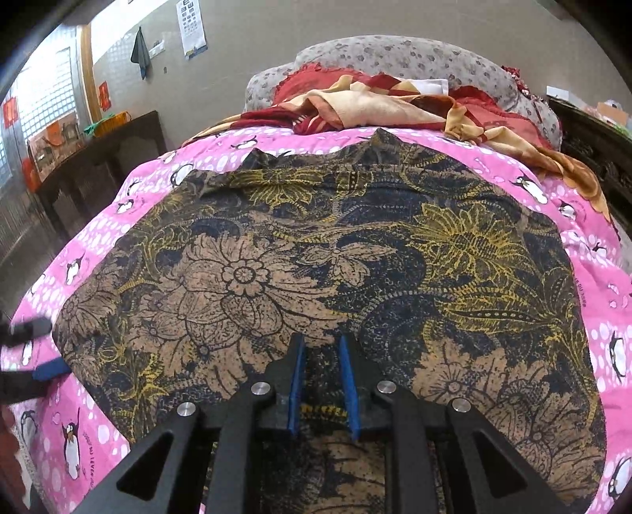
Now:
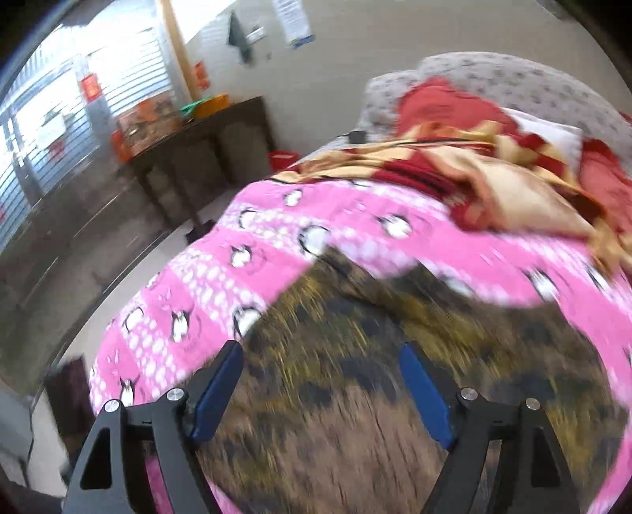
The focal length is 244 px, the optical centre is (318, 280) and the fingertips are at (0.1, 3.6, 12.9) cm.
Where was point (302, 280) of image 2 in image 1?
[168, 197]
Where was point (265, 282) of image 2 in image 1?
[141, 212]
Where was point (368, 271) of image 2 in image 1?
[219, 172]
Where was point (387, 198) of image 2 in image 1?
[242, 134]
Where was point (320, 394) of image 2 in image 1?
[173, 254]
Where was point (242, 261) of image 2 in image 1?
[125, 208]
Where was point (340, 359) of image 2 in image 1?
[191, 225]
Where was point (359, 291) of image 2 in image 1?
[211, 185]
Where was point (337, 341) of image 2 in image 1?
[190, 217]
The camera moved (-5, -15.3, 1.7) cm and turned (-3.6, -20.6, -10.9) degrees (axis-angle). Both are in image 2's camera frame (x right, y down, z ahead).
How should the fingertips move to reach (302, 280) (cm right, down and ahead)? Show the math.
Same point in image 1: (168, 197)
Lens distortion: too large to triangulate
Depth by eye ≈ 28.5 cm
Right of the camera = (x - centre x) * depth / focal length = (302 - 318) * 28.5 / 244 = -1.9 cm
Down from the camera = (y - centre y) * depth / focal length = (280 - 280) * 28.5 / 244 = 0.0 cm
Offset = (right, down, depth) - fingertips = (-1.9, 0.0, 28.5) - (0.1, 3.6, 12.9) = (-2.0, -3.6, 15.6) cm
Would the fingertips close on that exact spot? no
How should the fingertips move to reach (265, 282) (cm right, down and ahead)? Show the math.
Same point in image 1: (141, 212)
Lens distortion: too large to triangulate
Depth by eye ≈ 31.8 cm
Right of the camera = (x - centre x) * depth / focal length = (265 - 318) * 31.8 / 244 = -6.9 cm
Down from the camera = (y - centre y) * depth / focal length = (282 - 280) * 31.8 / 244 = 0.3 cm
Offset = (right, down, depth) - fingertips = (-6.9, 0.3, 31.8) - (0.1, 3.6, 12.9) = (-7.0, -3.3, 18.9) cm
Would the fingertips close on that exact spot? no
